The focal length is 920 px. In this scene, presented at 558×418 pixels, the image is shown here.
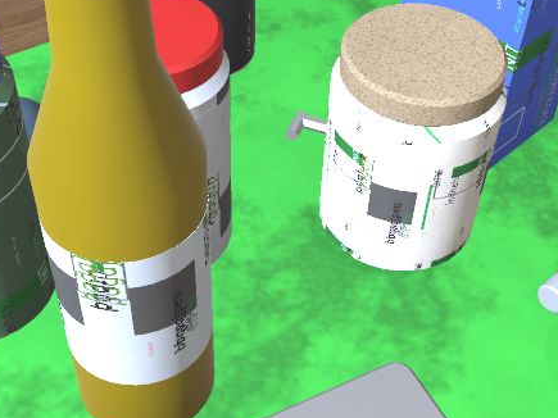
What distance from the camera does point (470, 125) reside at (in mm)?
400

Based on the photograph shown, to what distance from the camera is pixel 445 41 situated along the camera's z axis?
0.41 meters

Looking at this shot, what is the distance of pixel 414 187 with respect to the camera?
1.364 feet

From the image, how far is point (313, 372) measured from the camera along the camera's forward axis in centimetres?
42.3

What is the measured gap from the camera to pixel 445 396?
1.362 feet

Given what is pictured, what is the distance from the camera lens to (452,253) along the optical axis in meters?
0.46

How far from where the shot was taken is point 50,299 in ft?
1.47

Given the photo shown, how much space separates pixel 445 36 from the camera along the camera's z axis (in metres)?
0.42
